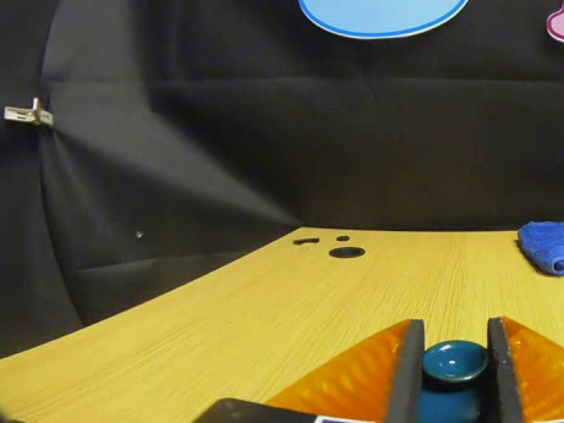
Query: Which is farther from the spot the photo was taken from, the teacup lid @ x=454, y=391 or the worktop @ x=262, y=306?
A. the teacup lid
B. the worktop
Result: B
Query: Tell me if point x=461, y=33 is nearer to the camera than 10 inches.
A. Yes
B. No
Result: B
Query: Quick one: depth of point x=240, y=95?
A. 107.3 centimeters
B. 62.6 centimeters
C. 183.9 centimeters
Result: B
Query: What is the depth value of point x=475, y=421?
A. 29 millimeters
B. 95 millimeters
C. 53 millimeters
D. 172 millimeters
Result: B
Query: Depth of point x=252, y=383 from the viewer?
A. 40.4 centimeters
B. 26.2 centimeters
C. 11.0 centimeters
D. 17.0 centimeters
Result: B
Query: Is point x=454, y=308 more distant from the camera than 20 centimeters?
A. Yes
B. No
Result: A
